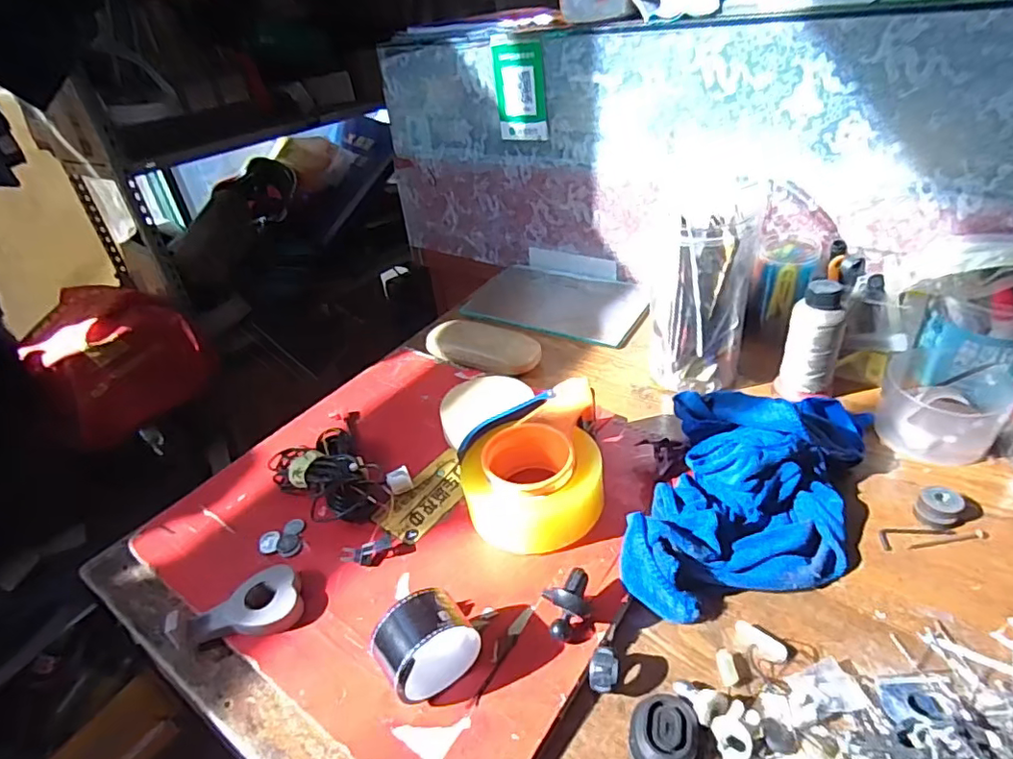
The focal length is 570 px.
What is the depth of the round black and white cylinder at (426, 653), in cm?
38.8
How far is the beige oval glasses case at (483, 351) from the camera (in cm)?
72.5
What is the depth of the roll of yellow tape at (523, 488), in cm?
49.5
